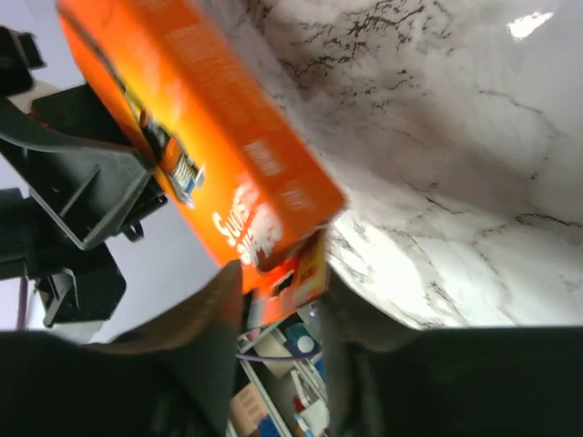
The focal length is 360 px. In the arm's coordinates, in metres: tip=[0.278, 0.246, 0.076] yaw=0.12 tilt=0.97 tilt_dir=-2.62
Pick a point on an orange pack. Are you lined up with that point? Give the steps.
Orange pack: pixel (243, 181)
Going straight down, the gripper lands at: (389, 186)
Offset right in the picture ≈ -0.024 m
Offset up in the picture ≈ 0.035 m
Picture right, in the arm's axes = (cos(yaw), sin(yaw)) = (cos(0.12), sin(0.12)) = (0.993, 0.120)
Picture up, in the arm's axes = (-sin(yaw), cos(yaw)) = (-0.120, 0.993)
Move = offset right * picture right + offset up * picture up = -0.024 * (0.993, 0.120) + 0.035 * (-0.120, 0.993) = (-0.028, 0.032) m
Goal = tip + move = (0.278, 0.246) + (-0.028, 0.032) = (0.250, 0.278) m
Distance to move = sqrt((-0.028)^2 + 0.032^2) = 0.043 m
Lined up (within 0.02 m)? 0.043 >= 0.02, so no
